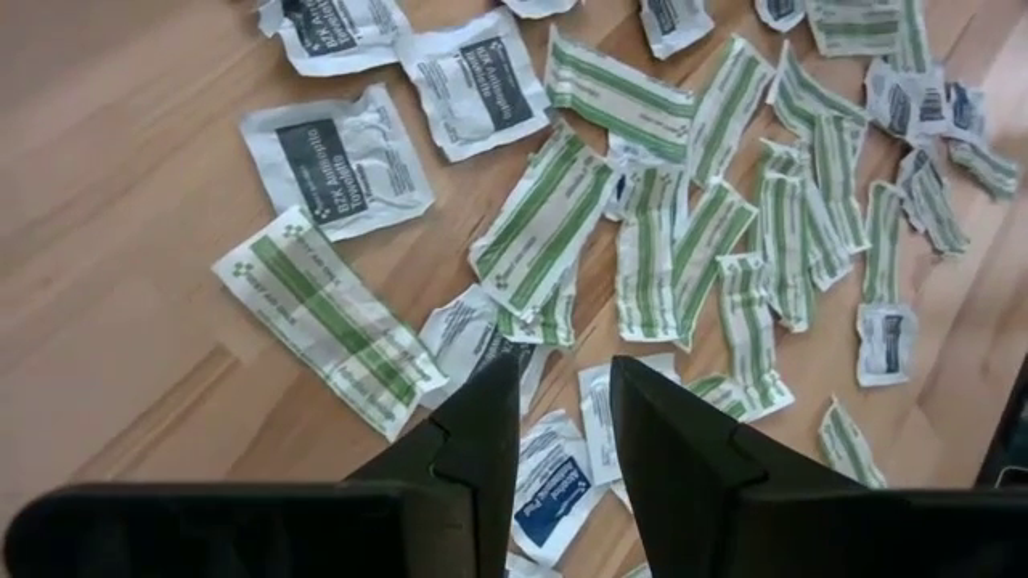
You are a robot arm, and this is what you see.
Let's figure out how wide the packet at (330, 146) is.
My estimate is 5.4 centimetres.
